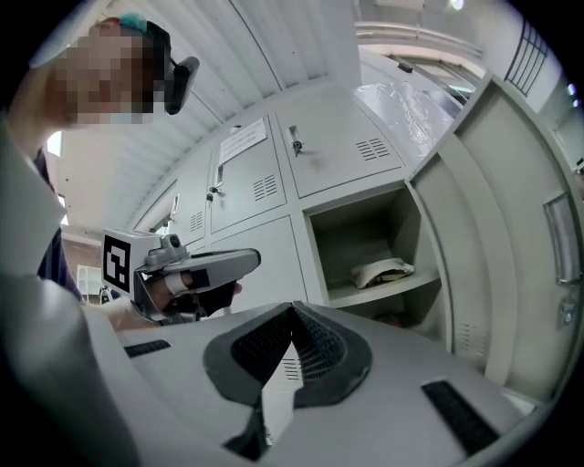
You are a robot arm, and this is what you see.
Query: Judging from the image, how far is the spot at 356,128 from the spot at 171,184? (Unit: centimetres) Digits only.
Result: 236.1
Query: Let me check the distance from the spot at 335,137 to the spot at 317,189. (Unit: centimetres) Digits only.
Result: 16.8
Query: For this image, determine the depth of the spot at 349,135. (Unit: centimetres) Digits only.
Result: 30.3
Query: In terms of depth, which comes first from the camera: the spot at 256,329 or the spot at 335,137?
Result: spot at 256,329
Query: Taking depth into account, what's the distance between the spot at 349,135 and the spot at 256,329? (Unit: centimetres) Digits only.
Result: 42.8
